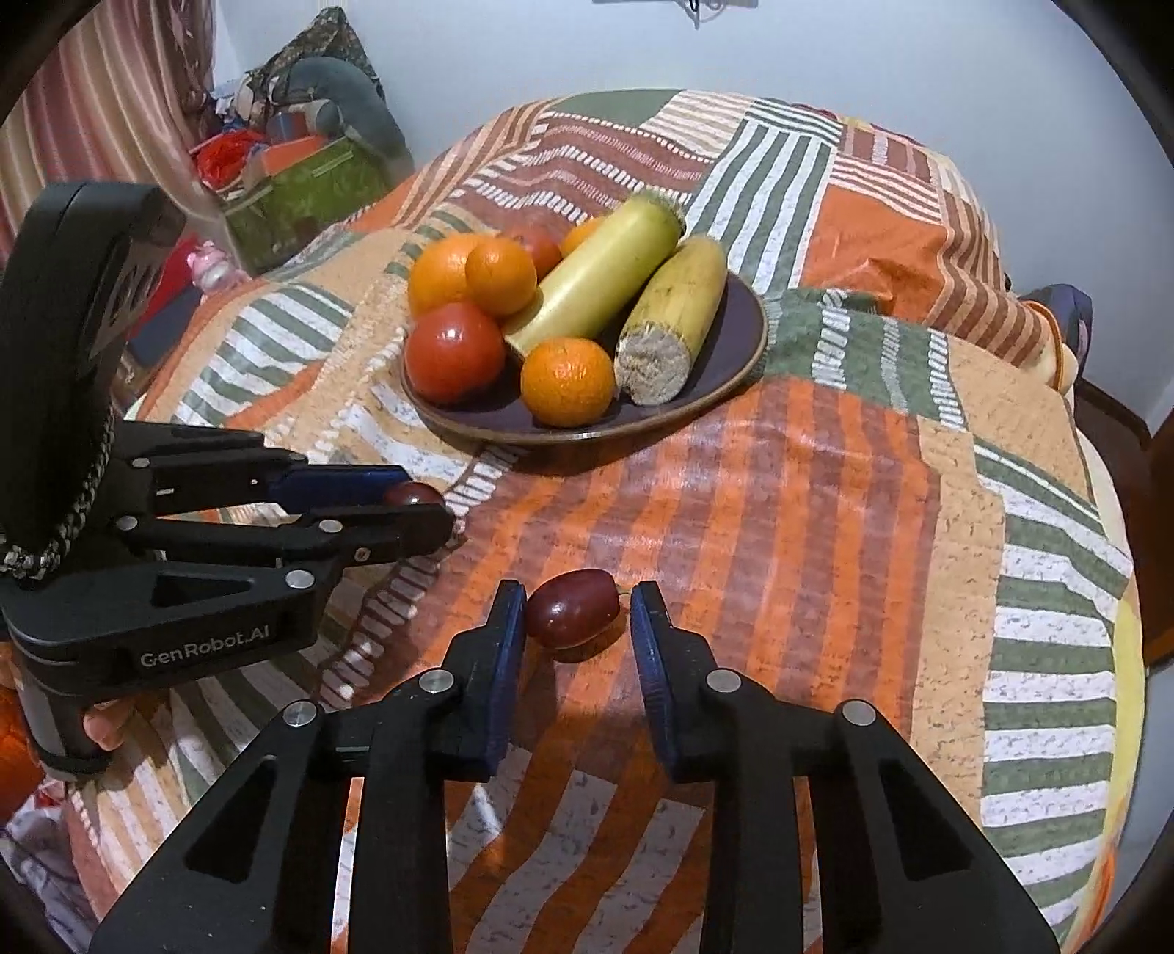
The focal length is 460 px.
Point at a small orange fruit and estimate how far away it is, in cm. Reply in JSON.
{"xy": [569, 376], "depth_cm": 16.6}
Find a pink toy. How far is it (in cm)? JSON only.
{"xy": [213, 273], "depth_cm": 61.4}
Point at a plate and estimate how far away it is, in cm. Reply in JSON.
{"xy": [495, 415], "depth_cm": 19.5}
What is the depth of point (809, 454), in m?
0.154
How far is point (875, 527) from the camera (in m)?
0.138
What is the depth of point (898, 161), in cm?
29.4
